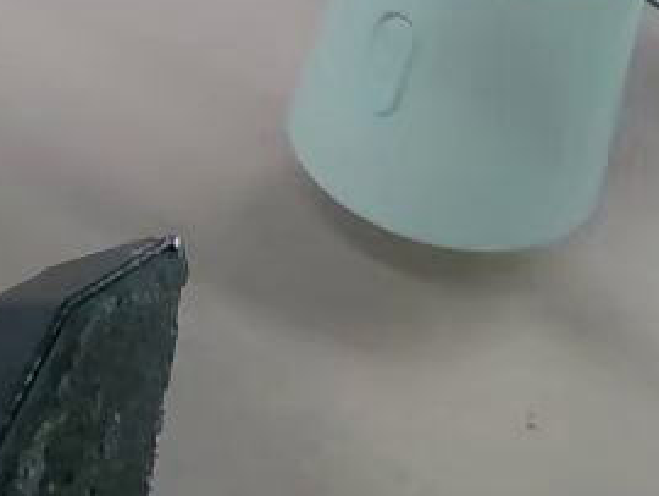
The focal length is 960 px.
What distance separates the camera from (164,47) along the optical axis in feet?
1.028

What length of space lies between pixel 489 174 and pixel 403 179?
0.067 feet

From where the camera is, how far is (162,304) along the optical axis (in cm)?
9.8

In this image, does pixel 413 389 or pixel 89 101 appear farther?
pixel 89 101

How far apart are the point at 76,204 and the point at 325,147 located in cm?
6.7

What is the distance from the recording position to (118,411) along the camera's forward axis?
0.084 meters

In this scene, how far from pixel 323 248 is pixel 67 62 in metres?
0.106

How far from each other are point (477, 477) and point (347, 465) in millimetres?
29

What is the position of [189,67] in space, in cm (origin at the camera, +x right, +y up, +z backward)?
(-4.3, 5.7, -30.7)

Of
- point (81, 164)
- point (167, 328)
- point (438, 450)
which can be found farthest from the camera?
point (81, 164)

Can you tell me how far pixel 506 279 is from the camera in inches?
10.11

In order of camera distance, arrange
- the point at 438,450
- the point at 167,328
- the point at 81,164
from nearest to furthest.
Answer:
the point at 167,328 → the point at 438,450 → the point at 81,164

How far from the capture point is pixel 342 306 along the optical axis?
242 millimetres

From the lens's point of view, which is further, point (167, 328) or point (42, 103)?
point (42, 103)

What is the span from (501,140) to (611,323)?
0.213ft

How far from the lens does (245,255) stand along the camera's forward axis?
0.821ft

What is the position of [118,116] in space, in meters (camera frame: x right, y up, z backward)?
(-0.060, 0.038, -0.285)

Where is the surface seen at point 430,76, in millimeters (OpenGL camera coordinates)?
(23, 38, -215)

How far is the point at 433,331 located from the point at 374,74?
65 millimetres

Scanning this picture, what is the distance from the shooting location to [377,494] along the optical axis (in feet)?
0.667

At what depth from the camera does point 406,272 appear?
9.98 inches

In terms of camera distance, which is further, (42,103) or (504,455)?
(42,103)

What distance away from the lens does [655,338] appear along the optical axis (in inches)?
9.76
